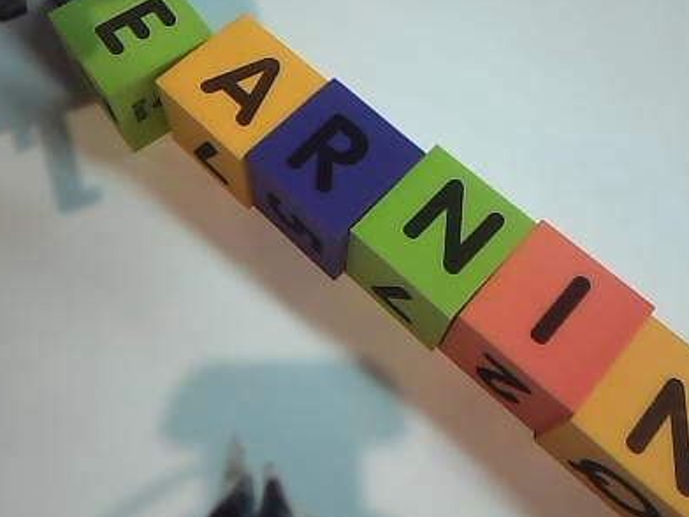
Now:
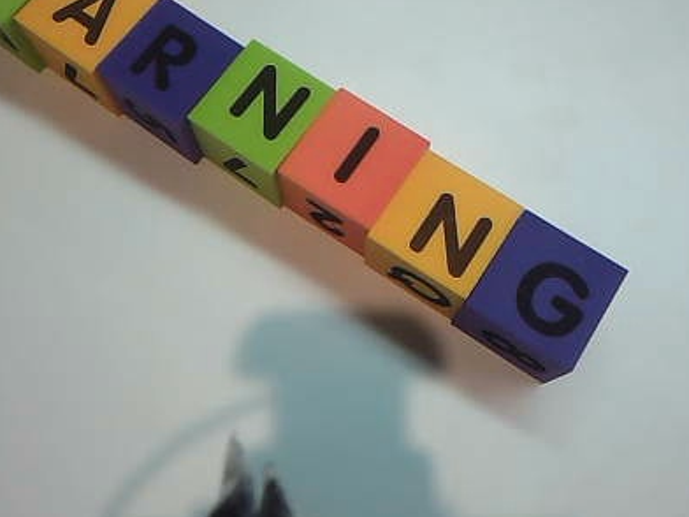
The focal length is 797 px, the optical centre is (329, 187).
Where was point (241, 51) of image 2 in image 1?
[422, 158]
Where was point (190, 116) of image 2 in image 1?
[355, 230]
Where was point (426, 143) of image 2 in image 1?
[649, 307]
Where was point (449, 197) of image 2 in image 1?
[678, 384]
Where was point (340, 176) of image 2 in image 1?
[537, 335]
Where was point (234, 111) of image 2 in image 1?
[409, 231]
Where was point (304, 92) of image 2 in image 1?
[497, 219]
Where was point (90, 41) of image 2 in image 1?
[242, 121]
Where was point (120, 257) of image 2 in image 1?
[231, 385]
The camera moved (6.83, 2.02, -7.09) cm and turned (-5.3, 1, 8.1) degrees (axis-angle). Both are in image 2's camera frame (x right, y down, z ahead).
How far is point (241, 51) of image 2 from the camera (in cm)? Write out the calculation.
Same point in image 1: (422, 158)
Lens distortion: small
Without the rotation = (422, 158) rotated by (5.3, -1, -8.1) degrees = (398, 72)
Shift in x = 398 − 241 = 157 px
Pixels from centre = 398 − 329 = 69 px
Depth = (focal length × move right − pixels from centre × move ahead) ÷ shift = (797 × 6.83 − 69 × (-7.09)) ÷ 157 = (5443.51 − (-489.21)) ÷ 157 = 5932.72 ÷ 157 = 37.8 cm
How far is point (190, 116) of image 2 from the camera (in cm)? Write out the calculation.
Same point in image 1: (355, 230)
Lens distortion: small
Without the rotation = (355, 230) rotated by (5.3, -1, -8.1) degrees = (342, 153)
Shift in x = 342 − 190 = 152 px
Pixels from centre = 342 − 329 = 13 px
Depth = (focal length × move right − pixels from centre × move ahead) ÷ shift = (797 × 6.83 − 13 × (-7.09)) ÷ 152 = (5443.51 − (-92.17)) ÷ 152 = 5535.68 ÷ 152 = 36.4 cm
